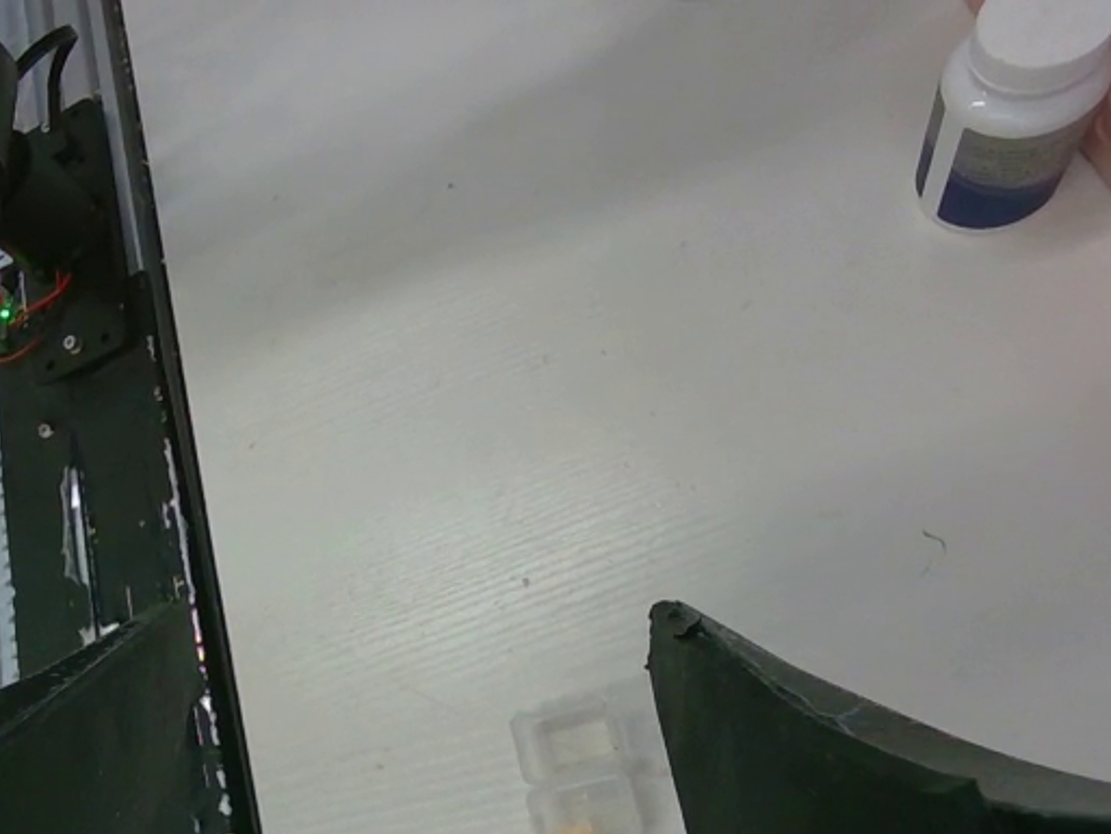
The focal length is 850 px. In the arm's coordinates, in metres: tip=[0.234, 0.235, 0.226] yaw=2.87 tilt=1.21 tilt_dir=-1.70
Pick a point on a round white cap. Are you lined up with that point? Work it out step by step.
Round white cap: pixel (1029, 44)
Spot straight below the gripper: (603, 709)
Gap right in the picture ≈ 0.159 m
Gap up in the picture ≈ 0.196 m
Picture right, in the arm's axes = (cos(yaw), sin(yaw)) = (cos(2.87), sin(2.87)) = (-0.963, 0.268)
Picture up, in the arm's axes = (-sin(yaw), cos(yaw)) = (-0.268, -0.963)
Move = gap right × picture right + gap up × picture up = 0.159 × (-0.963, 0.268) + 0.196 × (-0.268, -0.963) = (-0.206, -0.146) m
Goal = tip + move = (0.234, 0.235) + (-0.206, -0.146) = (0.028, 0.089) m
Length of the move = √((-0.206)² + (-0.146)²) = 0.252 m
Lined up (within 0.02 m)? 0.252 ≥ 0.02, so no
